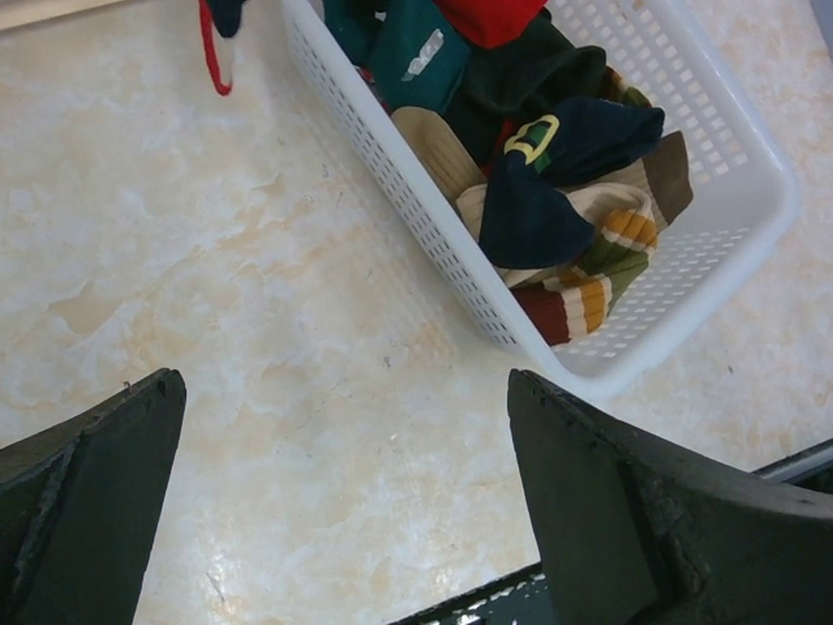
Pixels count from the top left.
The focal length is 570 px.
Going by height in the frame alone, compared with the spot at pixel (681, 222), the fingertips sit lower.
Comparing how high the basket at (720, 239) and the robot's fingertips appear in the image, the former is higher.
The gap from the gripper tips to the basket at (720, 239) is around 37.6 centimeters.
